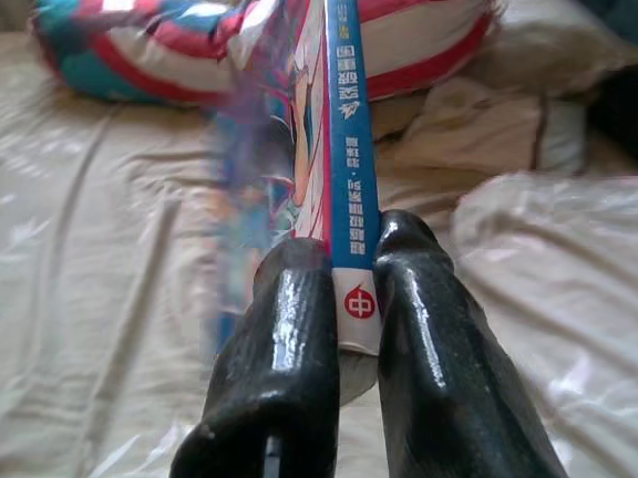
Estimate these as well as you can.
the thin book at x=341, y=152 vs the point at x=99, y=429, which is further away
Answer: the point at x=99, y=429
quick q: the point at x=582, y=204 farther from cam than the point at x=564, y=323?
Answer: yep
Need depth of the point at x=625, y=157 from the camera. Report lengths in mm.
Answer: about 759 mm
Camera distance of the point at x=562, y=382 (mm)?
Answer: about 357 mm
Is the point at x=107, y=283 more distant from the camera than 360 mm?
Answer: yep
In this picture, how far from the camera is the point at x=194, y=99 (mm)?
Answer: about 833 mm
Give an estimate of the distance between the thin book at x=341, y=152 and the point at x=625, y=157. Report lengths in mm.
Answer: about 856 mm
